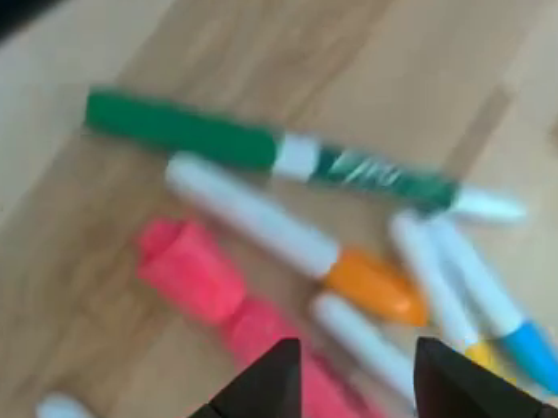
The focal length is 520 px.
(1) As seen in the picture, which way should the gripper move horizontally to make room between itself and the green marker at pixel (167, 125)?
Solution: right
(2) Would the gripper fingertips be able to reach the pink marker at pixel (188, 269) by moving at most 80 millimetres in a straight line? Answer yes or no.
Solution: Yes
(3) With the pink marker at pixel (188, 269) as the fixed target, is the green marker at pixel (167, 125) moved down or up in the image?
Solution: down
